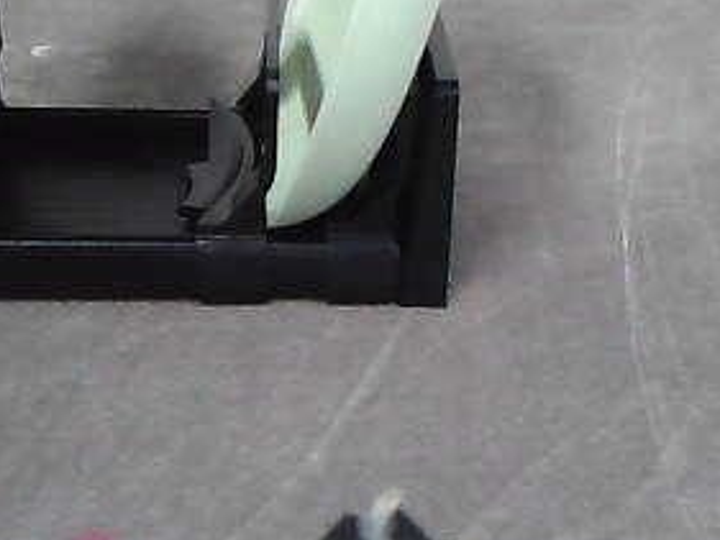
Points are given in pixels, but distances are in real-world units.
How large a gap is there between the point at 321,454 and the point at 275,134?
0.110 m

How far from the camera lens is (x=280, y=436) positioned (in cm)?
32.7

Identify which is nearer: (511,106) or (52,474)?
(52,474)

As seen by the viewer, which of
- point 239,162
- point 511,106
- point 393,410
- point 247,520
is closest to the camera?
point 247,520

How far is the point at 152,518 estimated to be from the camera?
0.978 feet

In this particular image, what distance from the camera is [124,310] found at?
379 millimetres

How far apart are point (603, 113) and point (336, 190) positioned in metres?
0.206

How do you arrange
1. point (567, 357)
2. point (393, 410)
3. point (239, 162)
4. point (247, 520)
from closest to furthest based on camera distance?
point (247, 520) → point (393, 410) → point (567, 357) → point (239, 162)

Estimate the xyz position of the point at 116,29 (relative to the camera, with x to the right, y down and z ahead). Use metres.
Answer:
(-0.125, -0.124, 0.603)

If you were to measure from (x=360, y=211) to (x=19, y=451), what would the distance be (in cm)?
13.1

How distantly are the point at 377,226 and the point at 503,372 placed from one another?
6.5 centimetres

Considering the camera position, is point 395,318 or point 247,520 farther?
point 395,318

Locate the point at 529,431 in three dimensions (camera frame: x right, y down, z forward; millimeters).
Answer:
(49, 47, 331)

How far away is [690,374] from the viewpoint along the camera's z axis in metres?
0.355

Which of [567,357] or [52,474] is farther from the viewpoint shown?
[567,357]

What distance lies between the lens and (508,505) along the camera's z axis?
30.4cm

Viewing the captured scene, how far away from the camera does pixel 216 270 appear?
379 millimetres

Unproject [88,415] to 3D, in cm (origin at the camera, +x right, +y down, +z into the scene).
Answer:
(-7.8, 4.2, 33.2)

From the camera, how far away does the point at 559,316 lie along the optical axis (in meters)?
0.382

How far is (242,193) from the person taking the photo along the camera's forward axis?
397mm

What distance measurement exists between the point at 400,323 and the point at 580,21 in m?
0.310

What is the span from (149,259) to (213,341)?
37 millimetres

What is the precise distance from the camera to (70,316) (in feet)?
1.235
